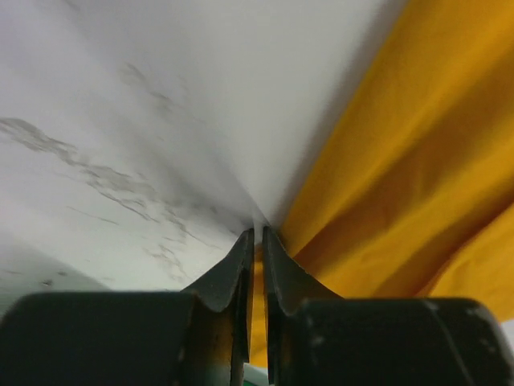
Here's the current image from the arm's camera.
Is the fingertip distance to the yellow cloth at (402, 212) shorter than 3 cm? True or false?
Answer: False.
